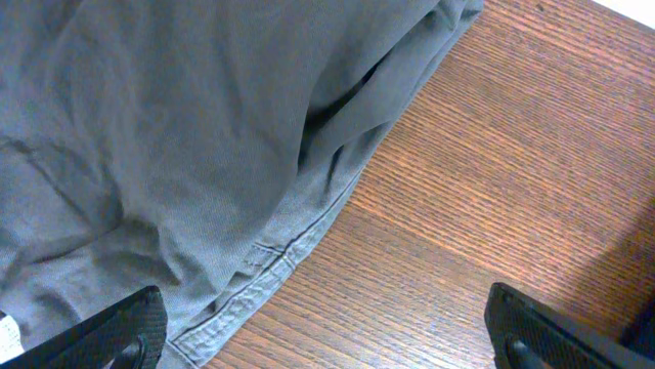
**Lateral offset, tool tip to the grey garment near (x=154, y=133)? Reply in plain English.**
To line the gripper up with the grey garment near (x=154, y=133), it needs to move 5.8 centimeters left.

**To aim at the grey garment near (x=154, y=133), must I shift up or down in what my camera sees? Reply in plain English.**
Going by the hand-eye camera, the hand must shift toward the grey garment near (x=154, y=133) up.

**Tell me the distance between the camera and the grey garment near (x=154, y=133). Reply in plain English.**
The z-distance from the camera to the grey garment near (x=154, y=133) is 11.2 centimeters.

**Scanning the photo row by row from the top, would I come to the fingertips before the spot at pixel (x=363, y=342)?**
Yes.

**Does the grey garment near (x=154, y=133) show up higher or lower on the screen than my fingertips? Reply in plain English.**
The grey garment near (x=154, y=133) is higher in the picture.

